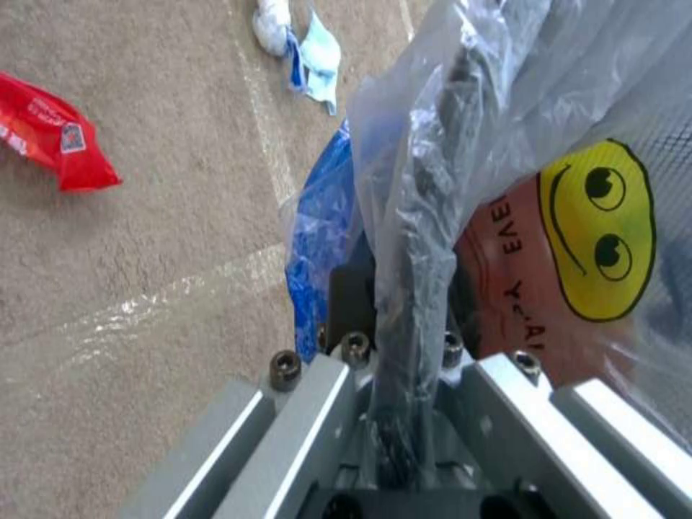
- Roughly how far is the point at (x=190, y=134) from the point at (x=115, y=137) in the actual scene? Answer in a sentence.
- In the real scene, the point at (x=190, y=134) and the point at (x=115, y=137) are separated by 8.6 cm, point to point.
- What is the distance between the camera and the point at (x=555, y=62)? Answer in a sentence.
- From the viewpoint of this photo, the point at (x=555, y=62) is 11.1 cm away.
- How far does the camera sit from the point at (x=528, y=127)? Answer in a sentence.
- As far as I can tell, the point at (x=528, y=127) is 11.8 cm from the camera.
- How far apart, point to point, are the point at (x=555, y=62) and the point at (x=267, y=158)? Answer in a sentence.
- The segment joining the point at (x=555, y=62) and the point at (x=267, y=158) has a length of 46.6 cm.
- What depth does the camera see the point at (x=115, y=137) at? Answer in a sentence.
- The distance between the camera and the point at (x=115, y=137) comes out to 38.9 cm.
